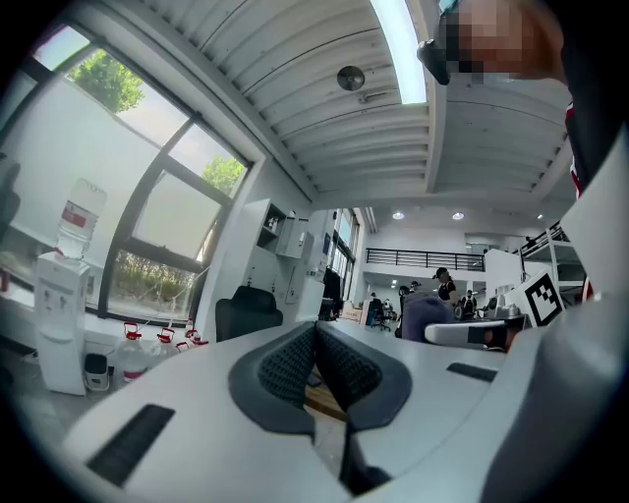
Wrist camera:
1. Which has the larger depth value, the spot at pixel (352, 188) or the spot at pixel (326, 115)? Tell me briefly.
The spot at pixel (352, 188), by depth.
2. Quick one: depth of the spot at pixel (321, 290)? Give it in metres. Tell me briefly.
It's about 2.34 m away.
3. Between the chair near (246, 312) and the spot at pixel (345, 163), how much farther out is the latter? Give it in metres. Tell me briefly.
Approximately 1.00 m.
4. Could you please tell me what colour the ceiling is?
The ceiling is white.
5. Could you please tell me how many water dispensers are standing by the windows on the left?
There is one water dispenser by the windows.
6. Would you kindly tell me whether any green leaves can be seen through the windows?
Yes, green leaves can be seen through the windows.
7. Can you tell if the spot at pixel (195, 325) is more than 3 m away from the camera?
No
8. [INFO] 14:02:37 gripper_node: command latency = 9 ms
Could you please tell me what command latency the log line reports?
The log line reports a command latency of 9 ms.
